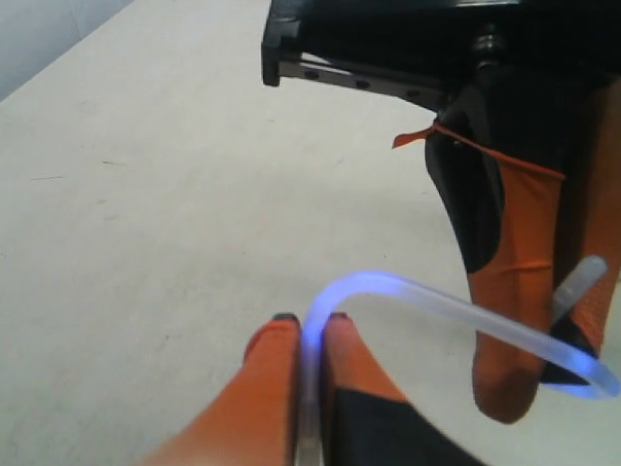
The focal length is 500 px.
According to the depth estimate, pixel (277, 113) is 62.3 cm from the camera.
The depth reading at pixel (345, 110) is 63.1 cm.
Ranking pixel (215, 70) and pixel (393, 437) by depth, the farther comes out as pixel (215, 70).
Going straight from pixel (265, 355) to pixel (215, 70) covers 65.6 cm.
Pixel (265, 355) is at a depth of 9.3 cm.
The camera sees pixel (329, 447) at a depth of 8.2 cm.
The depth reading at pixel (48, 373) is 38.6 cm.
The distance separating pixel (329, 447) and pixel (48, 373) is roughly 37.0 cm.
